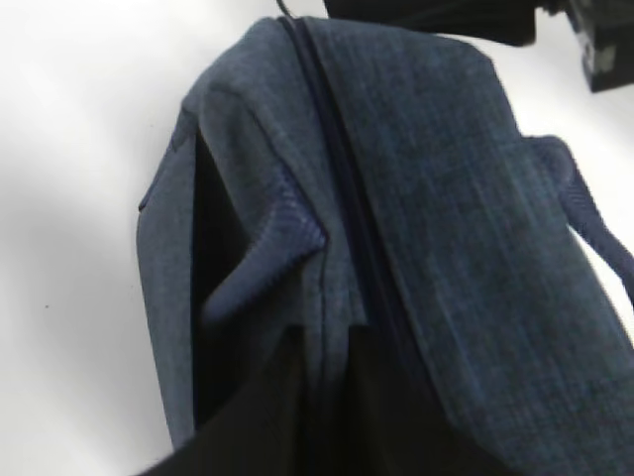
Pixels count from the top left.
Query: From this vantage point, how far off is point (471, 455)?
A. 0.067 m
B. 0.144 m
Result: A.
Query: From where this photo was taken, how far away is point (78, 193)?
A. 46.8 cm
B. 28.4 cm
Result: B.
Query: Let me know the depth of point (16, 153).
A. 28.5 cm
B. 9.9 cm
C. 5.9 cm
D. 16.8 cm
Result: A.
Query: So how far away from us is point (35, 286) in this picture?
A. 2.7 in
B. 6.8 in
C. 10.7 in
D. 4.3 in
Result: C.
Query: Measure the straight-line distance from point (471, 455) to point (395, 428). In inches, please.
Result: 0.5 in
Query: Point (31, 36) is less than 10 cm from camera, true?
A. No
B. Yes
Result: A.
